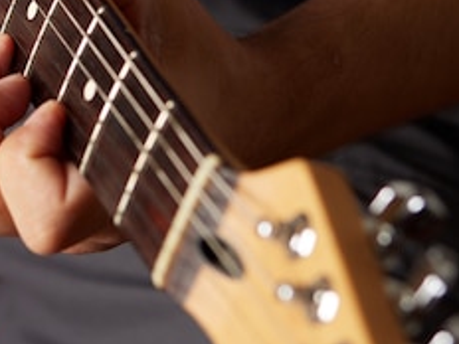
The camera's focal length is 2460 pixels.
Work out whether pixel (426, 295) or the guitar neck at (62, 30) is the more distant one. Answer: It's the guitar neck at (62, 30).
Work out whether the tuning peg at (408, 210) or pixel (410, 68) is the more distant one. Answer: It's pixel (410, 68).
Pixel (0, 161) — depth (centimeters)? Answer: Estimated at 91.9 centimeters.
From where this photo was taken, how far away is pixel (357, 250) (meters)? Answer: It's roughly 0.790 meters from the lens.
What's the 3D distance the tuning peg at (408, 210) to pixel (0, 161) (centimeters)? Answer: 17.4 centimeters
